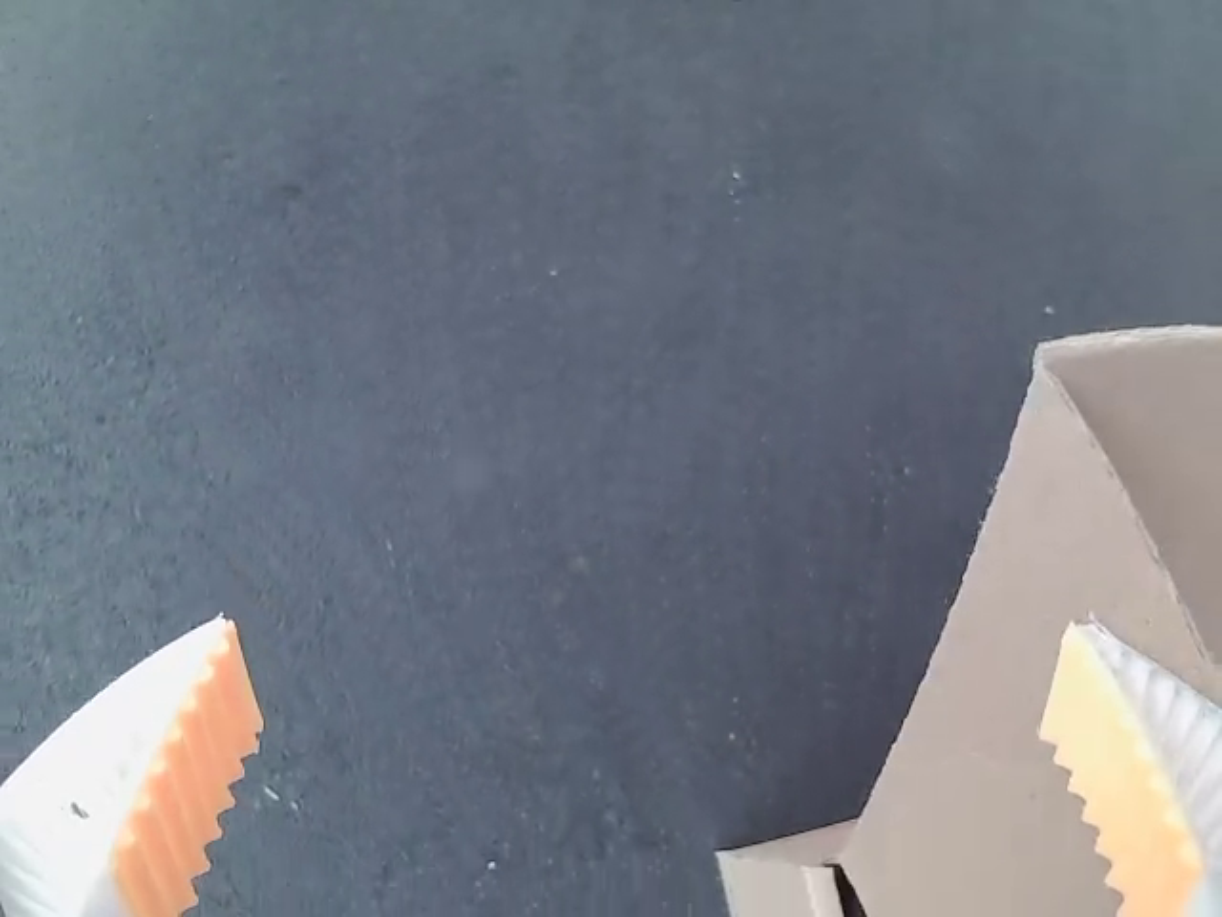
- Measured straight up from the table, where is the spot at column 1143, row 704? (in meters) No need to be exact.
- 0.19 metres.
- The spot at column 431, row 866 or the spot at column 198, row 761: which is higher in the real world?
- The spot at column 198, row 761.
